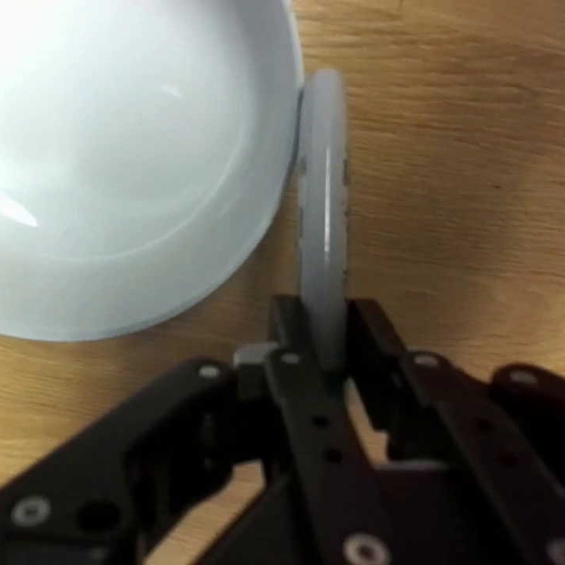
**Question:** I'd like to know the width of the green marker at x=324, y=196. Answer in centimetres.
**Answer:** Probably around 1.3 centimetres.

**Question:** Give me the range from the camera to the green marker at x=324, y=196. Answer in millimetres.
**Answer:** That's 163 millimetres.

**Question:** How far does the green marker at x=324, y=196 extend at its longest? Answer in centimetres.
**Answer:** Approximately 8.9 centimetres.

